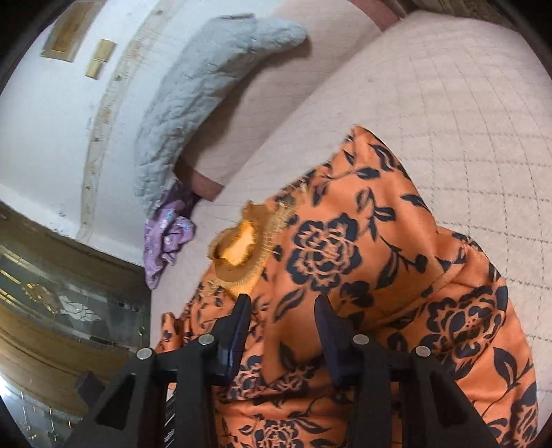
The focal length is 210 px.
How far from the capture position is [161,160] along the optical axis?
1.467 ft

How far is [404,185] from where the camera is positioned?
0.145m

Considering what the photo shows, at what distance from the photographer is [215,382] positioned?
0.066m

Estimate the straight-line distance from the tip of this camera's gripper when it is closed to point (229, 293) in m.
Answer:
0.211

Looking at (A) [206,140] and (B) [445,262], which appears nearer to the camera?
(B) [445,262]

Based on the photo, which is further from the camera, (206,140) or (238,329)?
(206,140)

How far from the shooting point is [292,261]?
7.87 inches

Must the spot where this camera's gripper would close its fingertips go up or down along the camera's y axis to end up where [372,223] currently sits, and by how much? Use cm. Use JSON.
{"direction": "up", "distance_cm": 5.1}

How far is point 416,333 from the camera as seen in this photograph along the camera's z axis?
0.117 m

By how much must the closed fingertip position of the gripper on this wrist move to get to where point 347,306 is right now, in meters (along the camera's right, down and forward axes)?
(0.051, 0.013, 0.023)

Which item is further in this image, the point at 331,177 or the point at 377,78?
the point at 377,78

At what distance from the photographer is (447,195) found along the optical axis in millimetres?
132

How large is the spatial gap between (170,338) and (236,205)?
1.030 ft

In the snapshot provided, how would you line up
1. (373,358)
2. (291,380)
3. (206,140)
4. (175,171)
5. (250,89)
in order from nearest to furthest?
(373,358) → (291,380) → (250,89) → (206,140) → (175,171)

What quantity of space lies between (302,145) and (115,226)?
4.005 ft

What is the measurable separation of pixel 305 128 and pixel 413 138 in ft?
0.717

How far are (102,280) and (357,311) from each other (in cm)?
137.6

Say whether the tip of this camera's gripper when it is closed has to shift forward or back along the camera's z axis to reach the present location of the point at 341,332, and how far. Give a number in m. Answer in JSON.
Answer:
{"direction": "back", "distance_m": 0.048}

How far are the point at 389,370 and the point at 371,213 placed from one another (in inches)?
5.02

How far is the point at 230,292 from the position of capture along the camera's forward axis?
317mm

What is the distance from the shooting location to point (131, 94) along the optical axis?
1.684ft

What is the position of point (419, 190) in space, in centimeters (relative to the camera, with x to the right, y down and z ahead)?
(12.4, -4.6, 15.5)

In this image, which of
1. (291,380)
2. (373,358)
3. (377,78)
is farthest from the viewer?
(377,78)

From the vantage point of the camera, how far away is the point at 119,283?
39.82 inches

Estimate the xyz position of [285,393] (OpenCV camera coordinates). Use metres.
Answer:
(0.006, 0.155, 0.177)

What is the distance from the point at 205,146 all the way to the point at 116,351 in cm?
112.5

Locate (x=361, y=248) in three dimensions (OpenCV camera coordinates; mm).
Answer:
(64, 5, 159)
